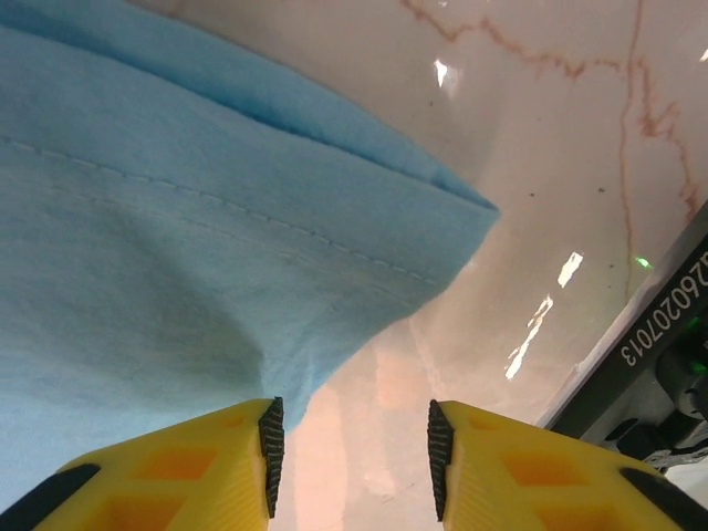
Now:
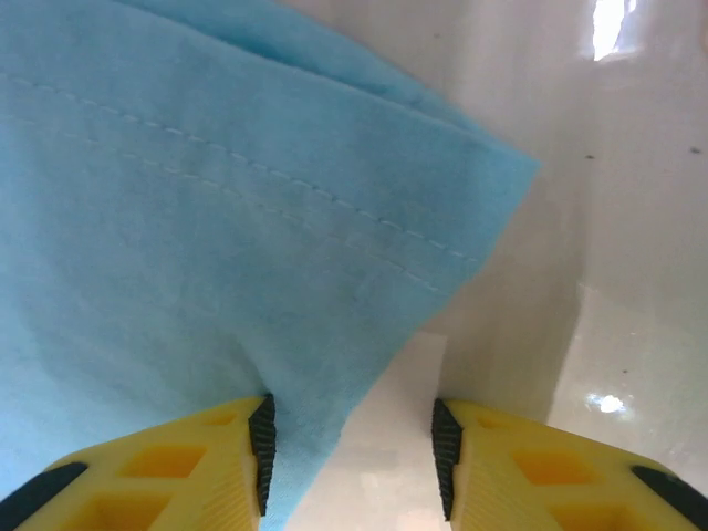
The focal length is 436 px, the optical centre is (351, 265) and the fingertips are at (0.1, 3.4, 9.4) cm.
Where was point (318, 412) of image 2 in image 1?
[289, 391]
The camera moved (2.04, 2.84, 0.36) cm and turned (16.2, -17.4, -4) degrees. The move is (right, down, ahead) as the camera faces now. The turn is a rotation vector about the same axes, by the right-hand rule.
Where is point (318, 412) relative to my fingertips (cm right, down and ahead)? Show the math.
Match in image 1: (289, 391)
Lens distortion: small
With the camera's turn undone = (289, 391) rotated by (-16.2, 17.4, 4) degrees = (409, 541)
Disparity in y = 541 - 412 = 129 px
Pixels from centre = 541 - 265 = 276 px
Depth = (focal length * move down - pixels from centre * move ahead) / disparity = (436 * 2.84 - 276 * 0.36) / 129 = (1238.24 - 99.36) / 129 = 1138.88 / 129 = 8.8 cm
Right of the camera = (x - centre x) * depth / focal length = (318 - 351) * 8.8 / 436 = -0.7 cm
Down from the camera = (y - centre y) * depth / focal length = (412 - 265) * 8.8 / 436 = 3.0 cm
Offset = (right, down, depth) - fingertips = (-0.7, 3.0, 8.8) - (0.1, 3.4, 9.4) = (-0.8, -0.4, -0.6) cm
Between the fingers? yes
